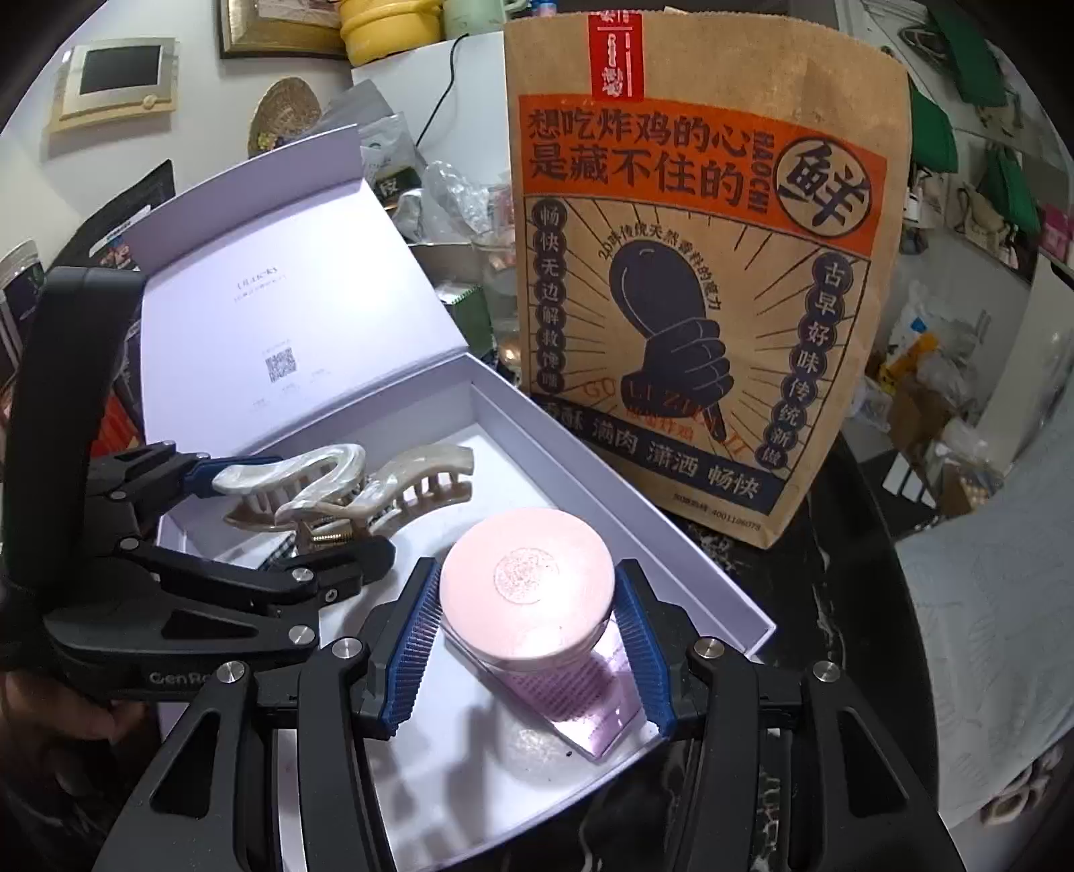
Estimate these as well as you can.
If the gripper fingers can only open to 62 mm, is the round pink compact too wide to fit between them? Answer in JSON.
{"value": false}
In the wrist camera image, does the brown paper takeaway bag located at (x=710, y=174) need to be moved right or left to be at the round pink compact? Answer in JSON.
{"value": "left"}
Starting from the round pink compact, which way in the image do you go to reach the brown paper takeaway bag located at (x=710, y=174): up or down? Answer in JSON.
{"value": "up"}
